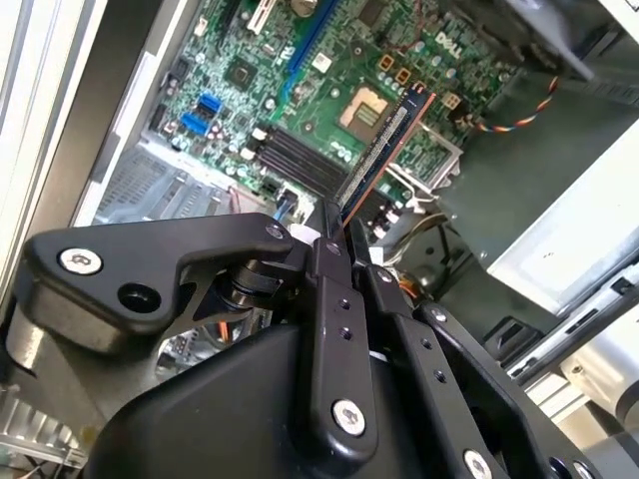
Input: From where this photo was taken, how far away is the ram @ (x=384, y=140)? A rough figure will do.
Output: 14cm from the camera.
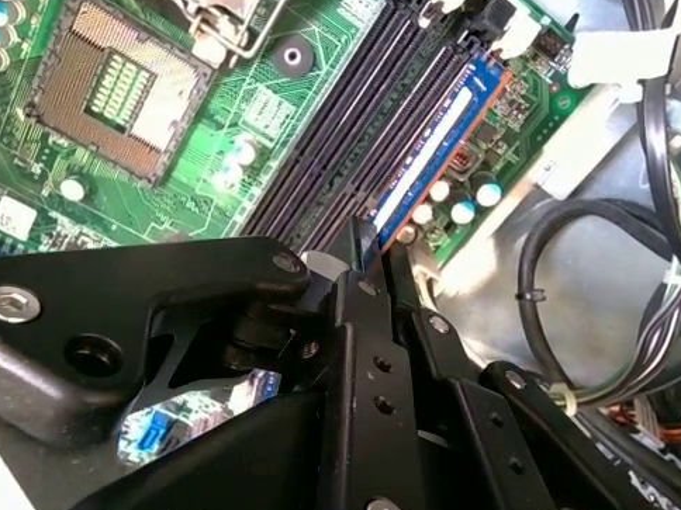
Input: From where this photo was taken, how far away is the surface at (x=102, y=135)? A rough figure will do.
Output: 17cm from the camera.
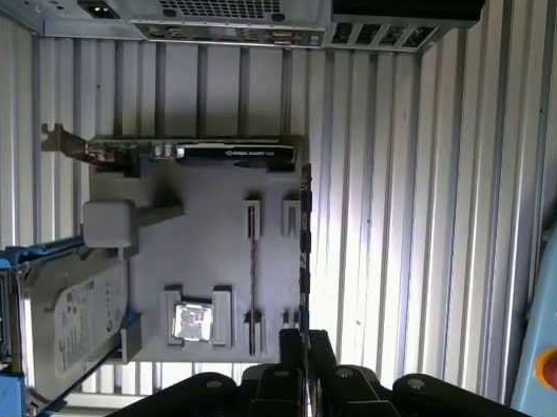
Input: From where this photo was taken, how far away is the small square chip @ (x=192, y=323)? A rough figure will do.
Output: 38cm from the camera.
